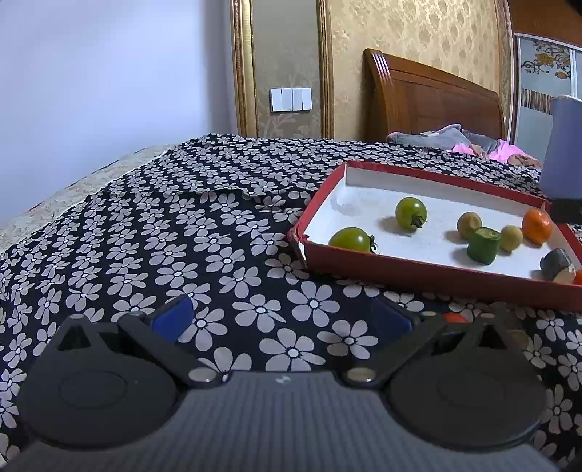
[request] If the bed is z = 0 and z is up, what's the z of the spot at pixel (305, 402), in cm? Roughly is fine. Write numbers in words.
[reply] Eight centimetres.
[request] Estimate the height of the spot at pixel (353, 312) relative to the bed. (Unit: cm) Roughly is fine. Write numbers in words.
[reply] Zero centimetres.
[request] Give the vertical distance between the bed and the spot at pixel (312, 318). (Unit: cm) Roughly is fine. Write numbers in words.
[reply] Zero centimetres.
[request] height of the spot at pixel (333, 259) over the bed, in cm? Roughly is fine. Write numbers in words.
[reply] Two centimetres.
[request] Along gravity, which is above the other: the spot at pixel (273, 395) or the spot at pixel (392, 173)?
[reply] The spot at pixel (273, 395).
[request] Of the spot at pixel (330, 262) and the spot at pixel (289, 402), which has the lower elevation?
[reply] The spot at pixel (330, 262).
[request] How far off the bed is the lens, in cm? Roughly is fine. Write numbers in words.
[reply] Fourteen centimetres.
